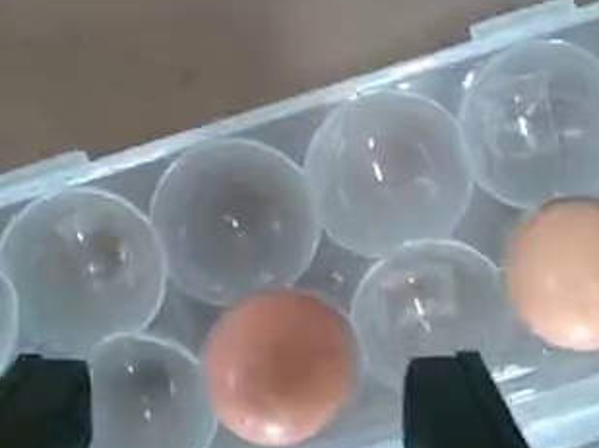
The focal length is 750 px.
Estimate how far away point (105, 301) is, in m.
0.23
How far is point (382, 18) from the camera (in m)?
0.24
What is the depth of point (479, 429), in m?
0.11
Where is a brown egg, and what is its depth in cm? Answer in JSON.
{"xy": [280, 352], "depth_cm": 21.2}
